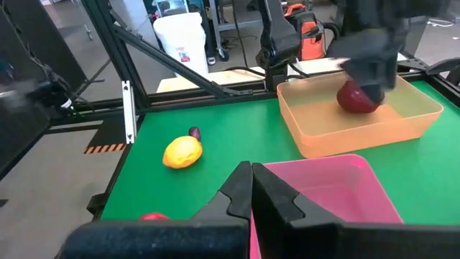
- Distance between end-effector fingertips and the dark-red apple seen at (x=357, y=97)? Reply in plain English.
- That's about 44.2 cm.
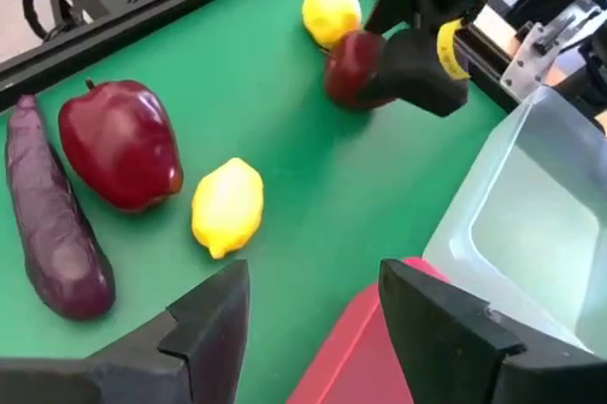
- Distance between end-effector fingertips and the apple seen at (x=119, y=142)? Reply in plain English.
- That's about 16.9 cm.
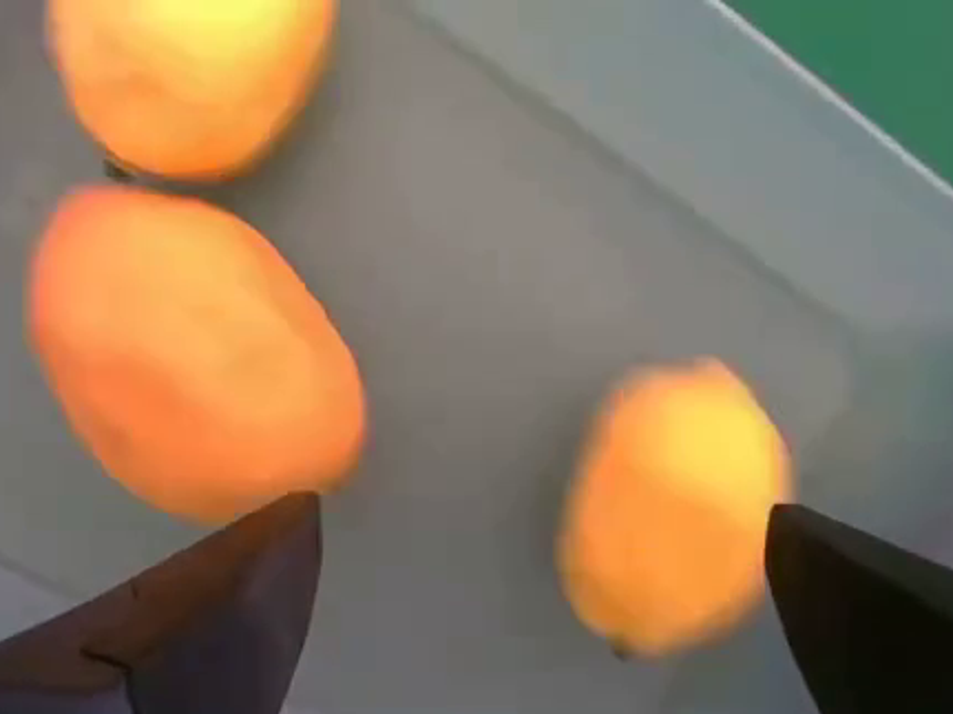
- Distance between end-effector fingertips and the lemon seen at (x=673, y=509)? Reply in plain English.
- That's about 5.4 cm.
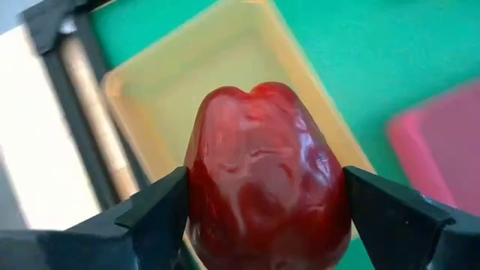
- Distance between end-effector fingertips and the dark-red apple-like fruit seen at (x=264, y=172)? Reply in plain English.
- That's about 2.7 cm.
